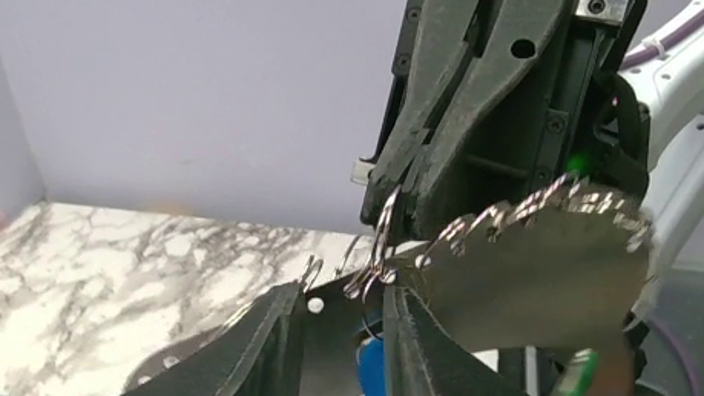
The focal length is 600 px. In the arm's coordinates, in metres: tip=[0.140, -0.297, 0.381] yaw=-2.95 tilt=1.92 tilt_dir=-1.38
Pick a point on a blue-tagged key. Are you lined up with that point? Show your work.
Blue-tagged key: pixel (373, 349)
Going straight down, the gripper lands at: (343, 307)
Error right in the picture ≈ 0.007 m
Error up in the picture ≈ -0.004 m
Picture right, in the arm's axes = (cos(yaw), sin(yaw)) = (cos(-2.95), sin(-2.95)) = (-0.982, -0.190)
Picture up, in the arm's axes = (-sin(yaw), cos(yaw)) = (0.190, -0.982)
Move = error right × picture right + error up × picture up = 0.007 × (-0.982, -0.190) + (-0.004) × (0.190, -0.982) = (-0.008, 0.003) m
New position = tip + move = (0.140, -0.297) + (-0.008, 0.003) = (0.132, -0.294) m
Length of the move = √((-0.008)² + 0.003²) = 0.009 m
Lined up (within 0.02 m)? 0.009 < 0.02, so yes
